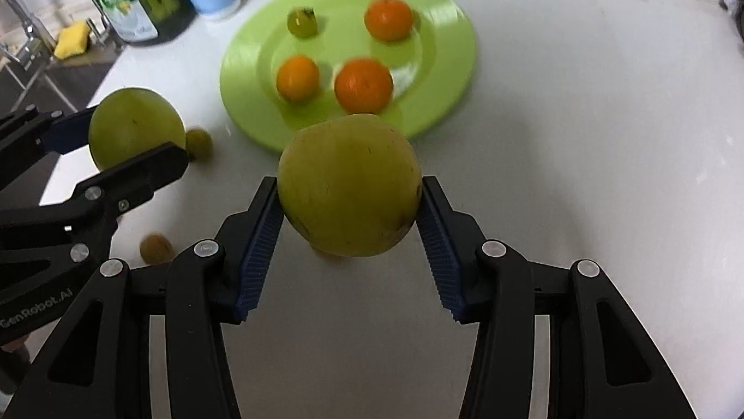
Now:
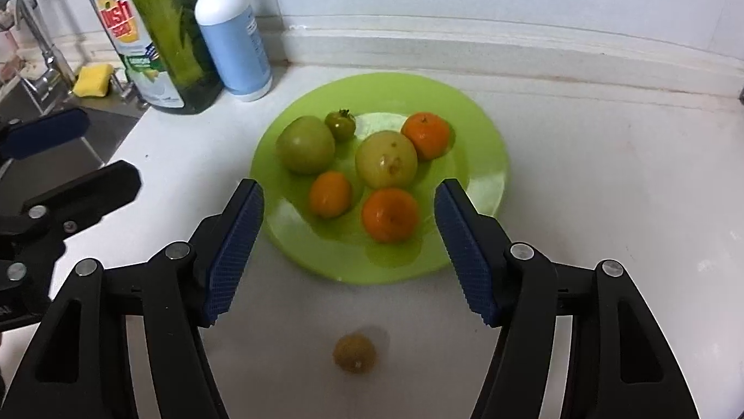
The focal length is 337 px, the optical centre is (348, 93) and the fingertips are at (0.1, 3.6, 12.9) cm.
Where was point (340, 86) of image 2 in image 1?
out of view
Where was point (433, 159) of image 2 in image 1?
[399, 41]
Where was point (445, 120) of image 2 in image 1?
[407, 2]
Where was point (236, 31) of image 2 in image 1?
out of view
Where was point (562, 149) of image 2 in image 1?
[533, 37]
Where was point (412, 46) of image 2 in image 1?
out of view
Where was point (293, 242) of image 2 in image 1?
[266, 131]
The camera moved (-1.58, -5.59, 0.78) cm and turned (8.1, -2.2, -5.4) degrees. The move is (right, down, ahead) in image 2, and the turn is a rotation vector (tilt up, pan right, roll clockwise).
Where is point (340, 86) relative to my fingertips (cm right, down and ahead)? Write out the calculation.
Match in image 1: out of view, so can't triangulate
Depth by eye ~ 35.6 cm
Right of the camera = (x - centre x) * depth / focal length = (340 - 348) * 35.6 / 337 = -0.8 cm
Down from the camera = (y - centre y) * depth / focal length = (86 - 93) * 35.6 / 337 = -0.7 cm
Offset = (right, down, depth) - fingertips = (-0.8, -0.7, 35.6) - (0.1, 3.6, 12.9) = (-0.9, -4.3, 22.7) cm
Between the fingers? no
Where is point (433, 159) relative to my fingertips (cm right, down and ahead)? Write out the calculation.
Match in image 1: (399, 41)
Lens distortion: small
With the camera's turn undone = (399, 41) rotated by (-8.1, 2.2, 5.4) degrees = (414, 94)
Disparity in y = 94 - 159 = -65 px
Pixels from centre = 94 - 93 = 1 px
Depth = (focal length * move down - pixels from centre * move ahead) / disparity = (337 * (-5.59) - 1 * 0.78) / (-65) = (-1883.83 - 0.78) / (-65) = -1884.61 / (-65) = 29.0 cm
Right of the camera ~ 7.5 cm
Down from the camera ~ 5.9 cm
Offset = (right, down, depth) - fingertips = (7.5, 5.9, 29.0) - (0.1, 3.6, 12.9) = (7.4, 2.3, 16.1) cm
Between the fingers? no
